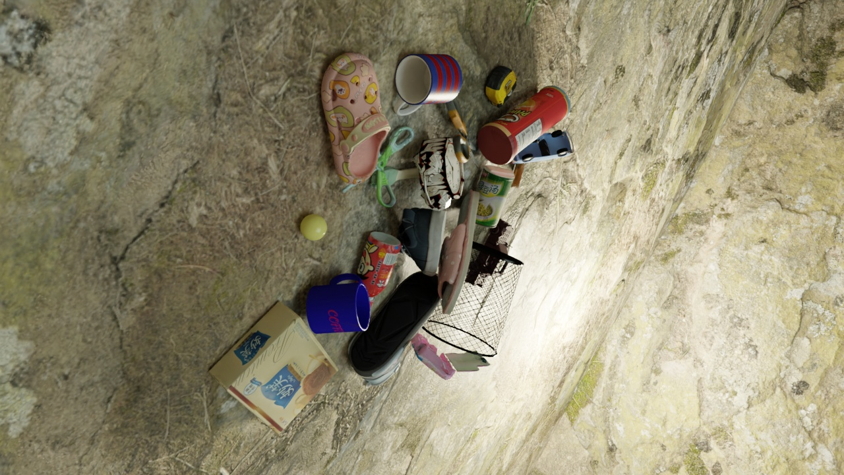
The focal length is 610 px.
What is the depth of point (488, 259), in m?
1.403
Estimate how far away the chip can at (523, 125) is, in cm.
122.9
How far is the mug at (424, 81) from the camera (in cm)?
94.7
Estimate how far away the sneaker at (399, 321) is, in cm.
124.7
